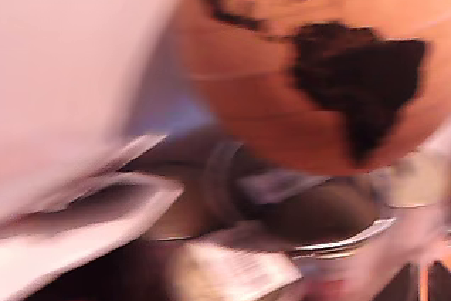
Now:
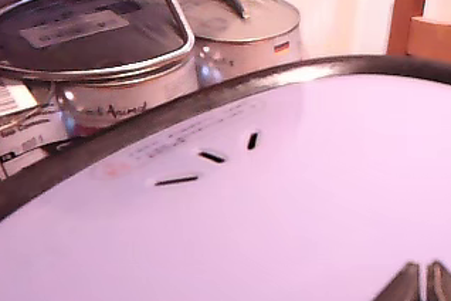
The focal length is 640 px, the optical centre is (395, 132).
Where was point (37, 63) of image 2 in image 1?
[273, 226]
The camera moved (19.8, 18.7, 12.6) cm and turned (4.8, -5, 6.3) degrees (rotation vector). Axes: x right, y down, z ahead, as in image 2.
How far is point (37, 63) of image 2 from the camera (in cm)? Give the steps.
Match in image 1: (273, 226)
Lens distortion: small
Corrected for the turn = (273, 226) rotated by (-4.8, 5, -6.3) degrees = (342, 290)
Shift in x = 342 - 37 = 305 px
Pixels from centre = 342 - 395 = -53 px
Depth = (focal length · move right - pixels from centre · move ahead) / shift = (640 · 19.8 - (-53) · 12.6) / 305 = (12672 - (-667.8)) / 305 = 13339.8 / 305 = 43.7 cm
